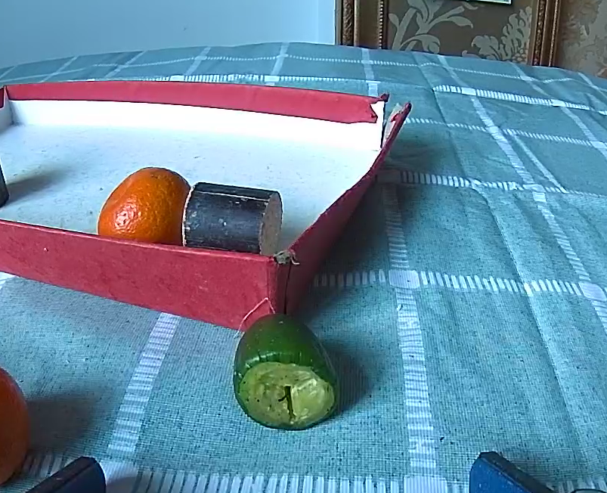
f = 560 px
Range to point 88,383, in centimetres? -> Depth: 18.1 centimetres.
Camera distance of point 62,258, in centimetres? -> About 21.3 centimetres from the camera.
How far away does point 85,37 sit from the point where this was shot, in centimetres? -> That's 83.5 centimetres.
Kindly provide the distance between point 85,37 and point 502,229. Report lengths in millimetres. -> Roughly 795 millimetres in a straight line.
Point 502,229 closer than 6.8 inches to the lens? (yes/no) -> no
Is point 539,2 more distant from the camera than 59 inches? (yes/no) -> no
